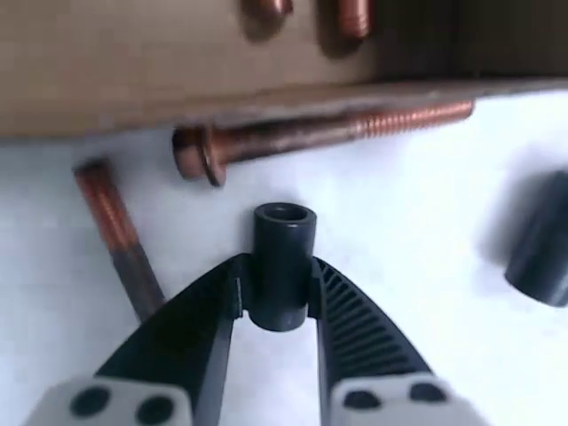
21 centimetres: is the surface at (444, 45) farther than that from the camera?
Answer: nope
20 centimetres: is the surface at (442, 185) farther than that from the camera?
Answer: nope
5 centimetres: is the surface at (157, 343) farther than that from the camera?
Answer: yep
4 centimetres: is the surface at (419, 382) farther than that from the camera?
Answer: yep
19 centimetres: is the surface at (127, 364) farther than that from the camera?
Answer: nope
20 centimetres: is the surface at (358, 341) farther than that from the camera?
Answer: nope
